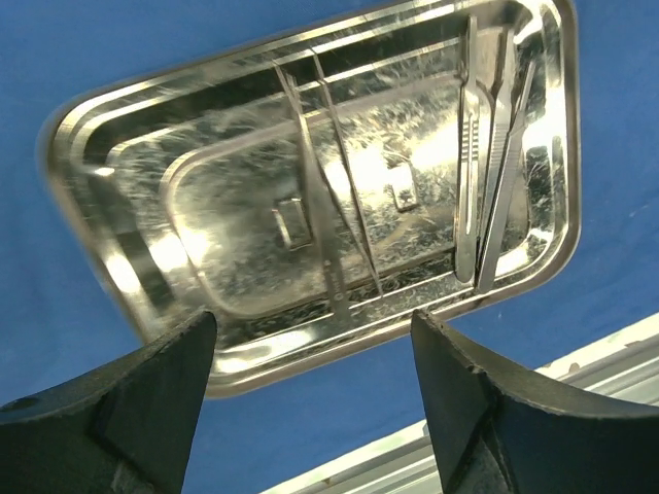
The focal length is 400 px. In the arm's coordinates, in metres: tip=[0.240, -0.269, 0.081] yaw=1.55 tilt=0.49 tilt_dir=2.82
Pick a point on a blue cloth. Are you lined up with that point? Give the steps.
Blue cloth: at (65, 48)
Where the gripper would land: (298, 250)
Gap right in the image ≈ -0.091 m
Gap up in the image ≈ 0.093 m
Image right, in the arm's axes = (cos(yaw), sin(yaw)) = (cos(1.55), sin(1.55)) = (0.021, 1.000)
Image up, in the arm's axes = (-sin(yaw), cos(yaw)) = (-1.000, 0.021)
Move = gap right × image right + gap up × image up = -0.091 × (0.021, 1.000) + 0.093 × (-1.000, 0.021) = (-0.095, -0.089) m
New position = tip + move = (0.240, -0.269) + (-0.095, -0.089) = (0.145, -0.358) m
Length of the move = √((-0.095)² + (-0.089)²) = 0.130 m
Lined up (within 0.02 m)? 0.130 ≥ 0.02, so no
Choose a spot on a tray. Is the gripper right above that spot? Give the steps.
Tray: at (327, 180)
Where the gripper would land: (298, 250)
Gap right in the image ≈ 0.016 m
Gap up in the image ≈ 0.036 m
Image right, in the arm's axes = (cos(yaw), sin(yaw)) = (cos(1.55), sin(1.55)) = (0.021, 1.000)
Image up, in the arm's axes = (-sin(yaw), cos(yaw)) = (-1.000, 0.021)
Move = gap right × image right + gap up × image up = 0.016 × (0.021, 1.000) + 0.036 × (-1.000, 0.021) = (-0.036, 0.017) m
New position = tip + move = (0.240, -0.269) + (-0.036, 0.017) = (0.204, -0.252) m
Length of the move = √((-0.036)² + 0.017²) = 0.040 m
Lined up (within 0.02 m)? 0.040 ≥ 0.02, so no
